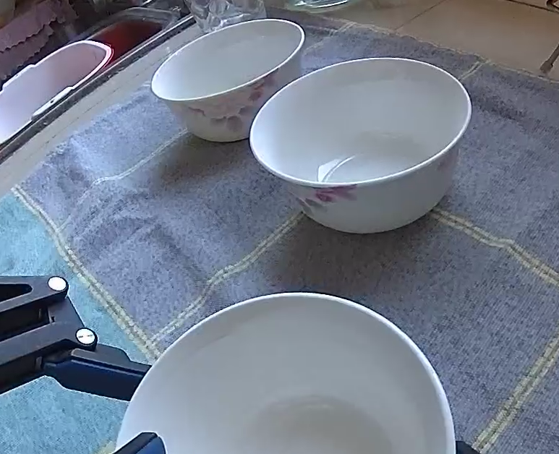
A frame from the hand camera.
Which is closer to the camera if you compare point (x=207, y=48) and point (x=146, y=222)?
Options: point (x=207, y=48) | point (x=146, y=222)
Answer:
point (x=146, y=222)
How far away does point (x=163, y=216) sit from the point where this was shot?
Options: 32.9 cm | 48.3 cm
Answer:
32.9 cm
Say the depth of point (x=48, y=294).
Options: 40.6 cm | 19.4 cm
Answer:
19.4 cm
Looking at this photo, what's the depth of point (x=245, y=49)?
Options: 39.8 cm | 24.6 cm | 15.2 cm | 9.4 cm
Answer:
39.8 cm
